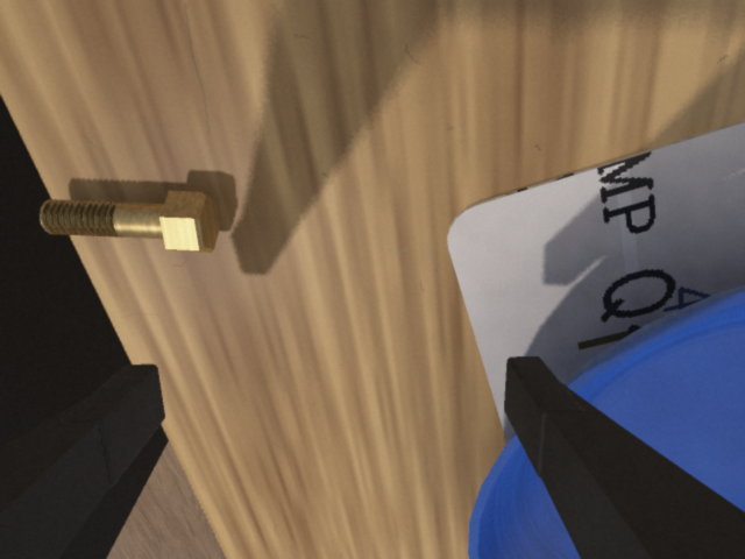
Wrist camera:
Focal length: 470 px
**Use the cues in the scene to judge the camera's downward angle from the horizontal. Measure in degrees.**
61

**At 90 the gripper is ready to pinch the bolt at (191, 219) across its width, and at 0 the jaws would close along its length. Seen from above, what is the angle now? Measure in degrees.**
3

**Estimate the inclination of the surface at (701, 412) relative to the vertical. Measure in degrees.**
90

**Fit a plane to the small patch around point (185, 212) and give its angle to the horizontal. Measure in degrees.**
59

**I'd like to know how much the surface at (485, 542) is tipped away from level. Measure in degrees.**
56

